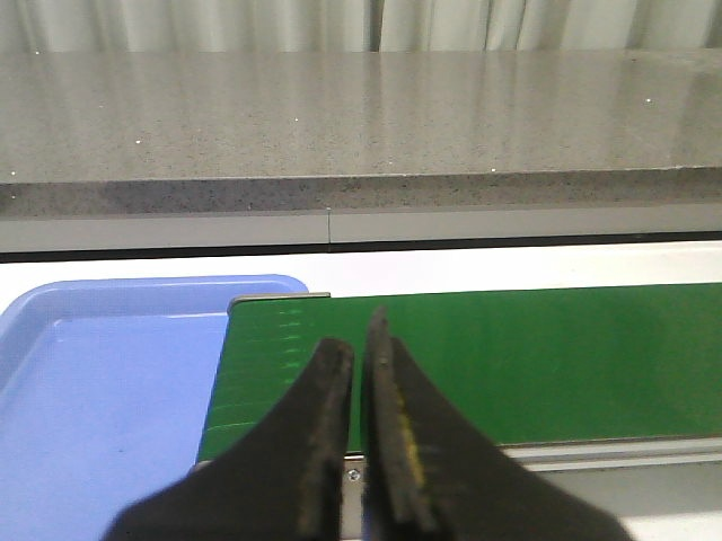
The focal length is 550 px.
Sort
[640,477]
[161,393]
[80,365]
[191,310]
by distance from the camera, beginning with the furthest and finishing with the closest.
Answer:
[191,310], [80,365], [161,393], [640,477]

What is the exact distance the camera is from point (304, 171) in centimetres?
58.4

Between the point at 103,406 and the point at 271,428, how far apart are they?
0.406 meters

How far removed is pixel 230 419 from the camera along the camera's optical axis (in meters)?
0.331

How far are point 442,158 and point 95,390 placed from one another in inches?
16.11

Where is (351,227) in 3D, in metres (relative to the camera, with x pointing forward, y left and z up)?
(0.613, 0.012, 0.020)

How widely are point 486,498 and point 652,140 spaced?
2.272 feet

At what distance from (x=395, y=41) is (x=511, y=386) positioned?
87.2cm

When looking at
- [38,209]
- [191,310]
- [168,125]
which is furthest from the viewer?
[168,125]

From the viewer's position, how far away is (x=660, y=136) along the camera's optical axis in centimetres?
66.3

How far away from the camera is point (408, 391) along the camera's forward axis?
87mm

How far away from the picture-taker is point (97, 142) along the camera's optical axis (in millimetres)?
662

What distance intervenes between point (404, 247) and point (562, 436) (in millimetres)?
338

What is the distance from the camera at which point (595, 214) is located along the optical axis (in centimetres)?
61.5

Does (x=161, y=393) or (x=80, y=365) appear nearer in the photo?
(x=161, y=393)

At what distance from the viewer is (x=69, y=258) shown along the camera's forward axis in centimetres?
61.3

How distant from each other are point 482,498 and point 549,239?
1.999 ft

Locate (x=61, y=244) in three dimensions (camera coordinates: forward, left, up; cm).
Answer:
(60.5, 32.6, 0.1)

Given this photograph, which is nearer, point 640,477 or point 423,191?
point 640,477

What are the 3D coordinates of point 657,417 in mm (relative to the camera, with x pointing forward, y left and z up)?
(330, -174, -102)

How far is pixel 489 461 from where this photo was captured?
0.068 m

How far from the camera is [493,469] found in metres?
0.066

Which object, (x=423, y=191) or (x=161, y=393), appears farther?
(x=423, y=191)
